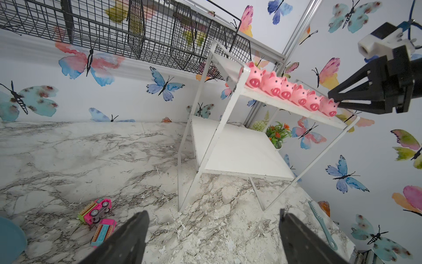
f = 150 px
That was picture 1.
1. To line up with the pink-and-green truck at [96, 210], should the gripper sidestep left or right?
left
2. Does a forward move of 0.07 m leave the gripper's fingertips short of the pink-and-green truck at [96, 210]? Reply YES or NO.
YES.
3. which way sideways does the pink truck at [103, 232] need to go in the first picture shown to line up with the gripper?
right
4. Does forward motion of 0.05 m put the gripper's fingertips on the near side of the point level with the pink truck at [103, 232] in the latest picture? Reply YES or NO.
YES.
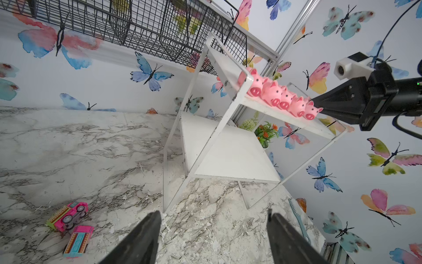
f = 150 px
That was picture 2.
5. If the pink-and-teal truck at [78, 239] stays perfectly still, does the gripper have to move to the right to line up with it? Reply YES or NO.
NO.
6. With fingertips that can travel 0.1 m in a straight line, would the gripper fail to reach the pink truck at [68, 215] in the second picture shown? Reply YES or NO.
YES.
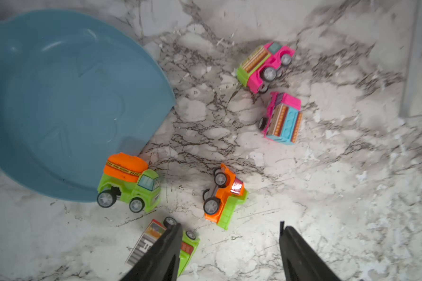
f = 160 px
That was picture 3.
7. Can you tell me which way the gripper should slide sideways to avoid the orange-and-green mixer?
right
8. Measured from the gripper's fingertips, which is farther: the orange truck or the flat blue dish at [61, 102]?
flat blue dish
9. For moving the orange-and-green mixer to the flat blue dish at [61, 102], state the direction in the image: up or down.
up
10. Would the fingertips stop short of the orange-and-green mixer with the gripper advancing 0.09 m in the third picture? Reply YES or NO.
NO.
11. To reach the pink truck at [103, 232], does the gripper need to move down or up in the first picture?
down
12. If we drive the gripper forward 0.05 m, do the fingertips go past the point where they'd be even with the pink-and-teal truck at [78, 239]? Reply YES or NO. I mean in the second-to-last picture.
NO.
